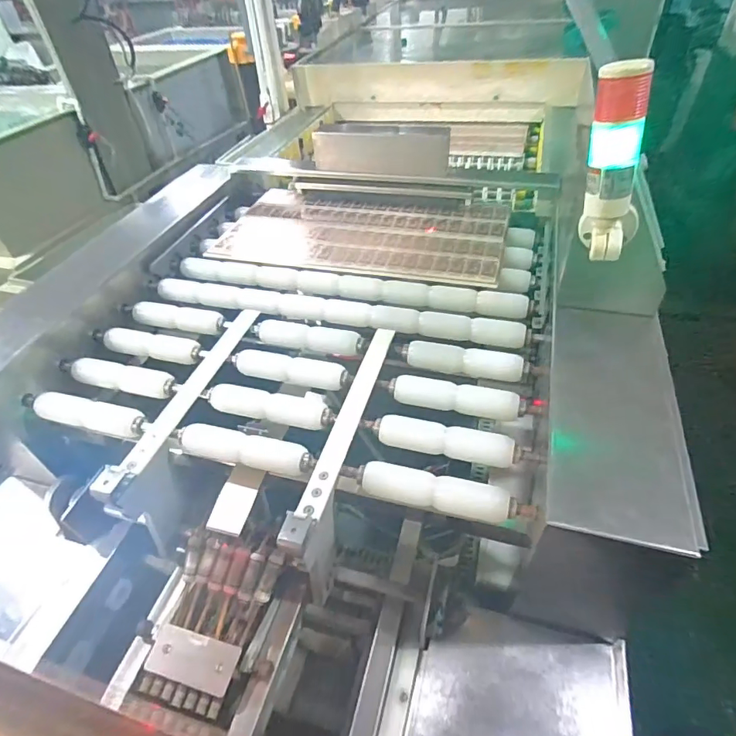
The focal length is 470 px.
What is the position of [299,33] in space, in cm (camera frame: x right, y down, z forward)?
(-23.3, -113.7, 158.2)

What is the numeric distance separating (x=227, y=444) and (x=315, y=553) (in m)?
0.19

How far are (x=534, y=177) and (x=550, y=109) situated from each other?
0.33 m

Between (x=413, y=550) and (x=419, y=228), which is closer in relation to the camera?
(x=413, y=550)

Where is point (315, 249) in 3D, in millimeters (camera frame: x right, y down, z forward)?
(-113, -253, 991)

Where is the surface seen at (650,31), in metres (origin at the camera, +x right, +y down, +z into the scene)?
(1.279, -1.524, 2.107)

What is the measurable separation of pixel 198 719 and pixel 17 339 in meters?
0.63

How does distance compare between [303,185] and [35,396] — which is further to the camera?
[303,185]

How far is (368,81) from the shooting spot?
1.48 m

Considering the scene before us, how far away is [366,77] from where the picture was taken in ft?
4.85

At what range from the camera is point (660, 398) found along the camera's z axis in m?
0.57

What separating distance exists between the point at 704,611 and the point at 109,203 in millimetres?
2769

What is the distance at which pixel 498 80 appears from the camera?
1.38 m

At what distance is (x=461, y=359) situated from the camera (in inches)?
29.03

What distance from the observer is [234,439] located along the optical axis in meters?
0.65

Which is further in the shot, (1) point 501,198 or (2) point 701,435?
(2) point 701,435

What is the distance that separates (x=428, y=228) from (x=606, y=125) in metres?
0.53

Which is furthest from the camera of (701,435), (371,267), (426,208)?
(701,435)

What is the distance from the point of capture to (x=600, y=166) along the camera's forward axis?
0.52 meters

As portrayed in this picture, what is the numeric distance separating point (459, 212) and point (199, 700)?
99.6 centimetres

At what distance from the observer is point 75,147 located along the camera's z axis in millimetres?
2028

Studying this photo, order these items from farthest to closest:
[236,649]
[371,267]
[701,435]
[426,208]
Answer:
1. [701,435]
2. [426,208]
3. [371,267]
4. [236,649]

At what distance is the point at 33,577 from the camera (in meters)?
0.74
